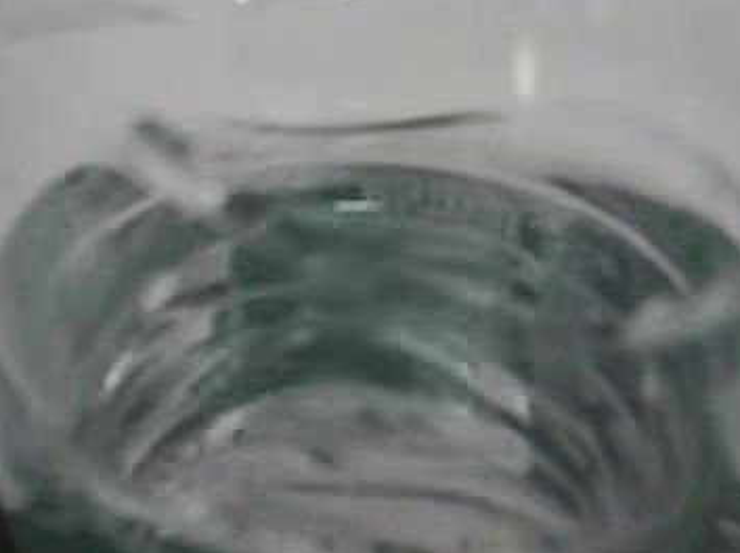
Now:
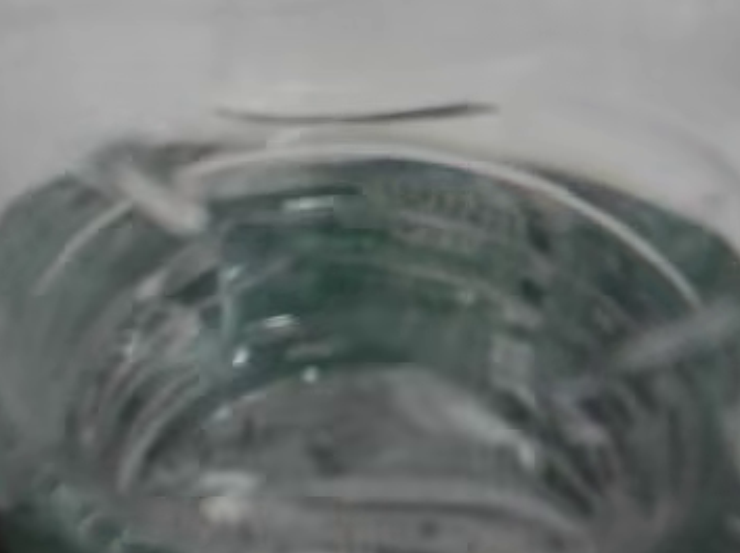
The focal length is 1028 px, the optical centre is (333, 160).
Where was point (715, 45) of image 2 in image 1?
out of view
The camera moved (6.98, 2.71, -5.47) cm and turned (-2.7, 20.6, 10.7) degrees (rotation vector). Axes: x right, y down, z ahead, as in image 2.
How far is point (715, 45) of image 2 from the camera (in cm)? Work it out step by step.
In image 1: out of view, so can't triangulate
Estimated depth ≈ 40.1 cm
